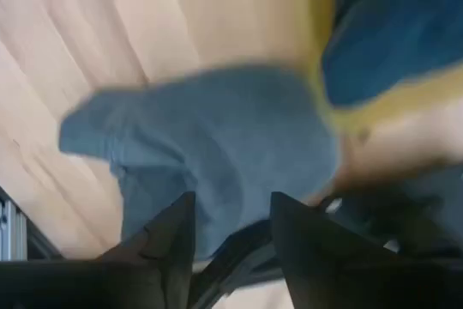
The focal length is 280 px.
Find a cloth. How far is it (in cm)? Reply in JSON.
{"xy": [220, 134], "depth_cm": 21.5}
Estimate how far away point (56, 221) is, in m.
0.320
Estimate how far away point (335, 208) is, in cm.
25.5
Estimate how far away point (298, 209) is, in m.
0.087
